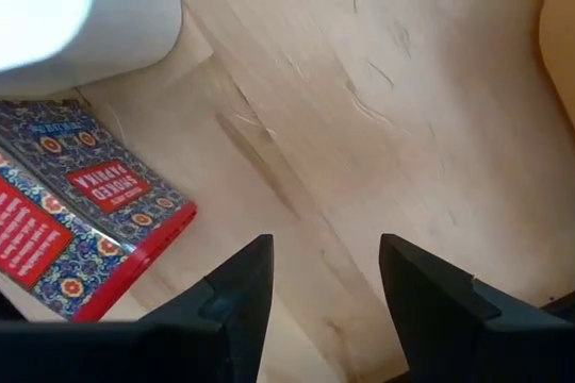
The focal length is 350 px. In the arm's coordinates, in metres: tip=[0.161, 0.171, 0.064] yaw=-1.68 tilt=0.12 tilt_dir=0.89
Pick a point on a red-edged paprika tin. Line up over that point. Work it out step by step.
Red-edged paprika tin: at (61, 202)
Going straight down, the gripper lands at: (334, 186)
Offset right in the image ≈ -0.091 m
Offset up in the image ≈ 0.012 m, after correcting for the viewing angle (in raw pixels, the point is below the landing spot)
Image right, in the arm's axes = (cos(yaw), sin(yaw)) = (cos(-1.68), sin(-1.68)) = (-0.109, -0.994)
Image up, in the arm's axes = (-sin(yaw), cos(yaw)) = (0.994, -0.109)
Move = offset right · image right + offset up · image up = -0.091 · (-0.109, -0.994) + 0.012 · (0.994, -0.109) = (0.022, 0.089) m
Target = tip + move = (0.161, 0.171) + (0.022, 0.089) = (0.183, 0.260) m
Length of the move = √(0.022² + 0.089²) = 0.092 m
Lined up before the move (within 0.02 m)? 0.092 ≥ 0.02, so no
